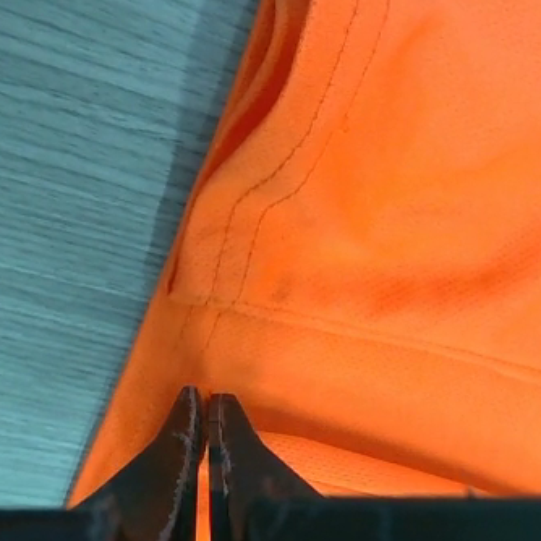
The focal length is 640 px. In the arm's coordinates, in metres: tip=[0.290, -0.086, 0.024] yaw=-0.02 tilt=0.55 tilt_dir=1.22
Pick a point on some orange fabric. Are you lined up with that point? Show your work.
Orange fabric: at (465, 227)
Where the gripper would land: (199, 383)
Error right in the picture ≈ 0.066 m
Error up in the picture ≈ 0.038 m
Picture right, in the arm's axes = (cos(yaw), sin(yaw)) = (cos(-0.02), sin(-0.02)) = (1.000, -0.020)
Picture up, in the arm's axes = (-sin(yaw), cos(yaw)) = (0.020, 1.000)
Move = error right · picture right + error up · picture up = 0.066 · (1.000, -0.020) + 0.038 · (0.020, 1.000) = (0.067, 0.037) m
Target = tip + move = (0.290, -0.086) + (0.067, 0.037) = (0.357, -0.049) m
Length of the move = √(0.067² + 0.037²) = 0.077 m
Lined up (within 0.02 m)? 0.077 ≥ 0.02, so no
